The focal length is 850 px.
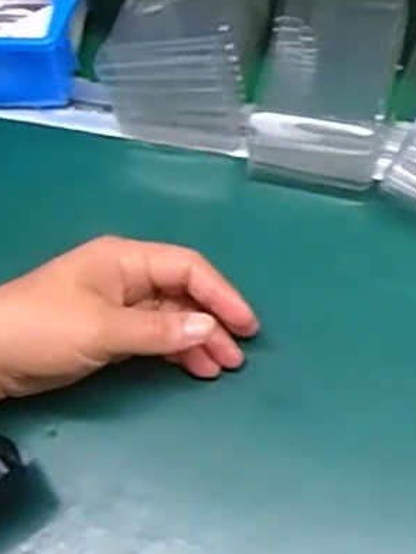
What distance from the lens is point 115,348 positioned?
395 millimetres

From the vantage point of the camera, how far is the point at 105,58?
488mm

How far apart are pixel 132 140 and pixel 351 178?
13.8cm

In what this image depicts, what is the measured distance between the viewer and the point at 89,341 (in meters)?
0.387

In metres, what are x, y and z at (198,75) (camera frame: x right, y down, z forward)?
(-0.005, -0.114, 0.470)

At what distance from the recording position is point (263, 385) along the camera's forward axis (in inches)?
17.40

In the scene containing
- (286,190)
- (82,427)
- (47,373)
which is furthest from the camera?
(286,190)

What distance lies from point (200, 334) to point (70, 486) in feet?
0.330

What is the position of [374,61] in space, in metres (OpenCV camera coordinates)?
(0.101, -0.131, 0.497)

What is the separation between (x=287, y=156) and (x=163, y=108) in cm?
8.1

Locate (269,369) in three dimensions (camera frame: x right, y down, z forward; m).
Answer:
(0.032, 0.048, 0.446)

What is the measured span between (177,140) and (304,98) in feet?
0.274

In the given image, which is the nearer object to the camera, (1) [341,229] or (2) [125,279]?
(2) [125,279]

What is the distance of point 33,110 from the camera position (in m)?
0.535

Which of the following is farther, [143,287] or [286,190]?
[286,190]

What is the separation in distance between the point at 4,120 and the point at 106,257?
6.94 inches

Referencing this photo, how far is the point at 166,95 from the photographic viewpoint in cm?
48.5

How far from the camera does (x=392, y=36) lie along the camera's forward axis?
1.612 feet

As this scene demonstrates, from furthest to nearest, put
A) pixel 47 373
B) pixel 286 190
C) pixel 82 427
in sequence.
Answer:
pixel 286 190 → pixel 82 427 → pixel 47 373

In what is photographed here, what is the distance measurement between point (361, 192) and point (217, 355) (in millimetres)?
128

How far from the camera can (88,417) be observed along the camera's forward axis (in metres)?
0.445

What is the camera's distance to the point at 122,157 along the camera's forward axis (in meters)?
0.520

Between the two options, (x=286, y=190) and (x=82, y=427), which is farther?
(x=286, y=190)
